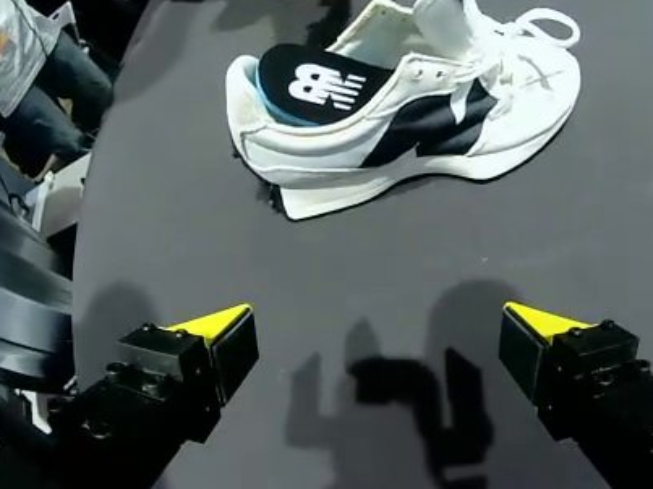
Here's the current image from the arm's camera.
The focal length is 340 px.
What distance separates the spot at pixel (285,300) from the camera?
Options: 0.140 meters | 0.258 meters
0.258 meters
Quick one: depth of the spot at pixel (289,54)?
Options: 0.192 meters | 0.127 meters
0.192 meters
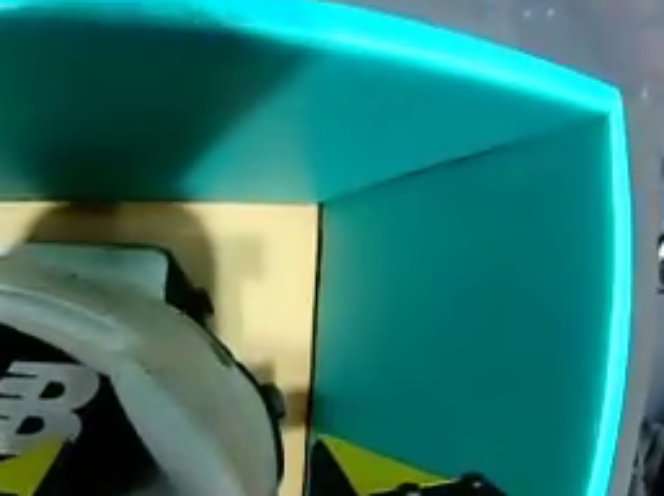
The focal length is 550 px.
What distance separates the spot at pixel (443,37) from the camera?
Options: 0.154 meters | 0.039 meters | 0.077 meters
0.077 meters
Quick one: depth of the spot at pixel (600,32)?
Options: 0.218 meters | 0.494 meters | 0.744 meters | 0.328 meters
0.328 meters
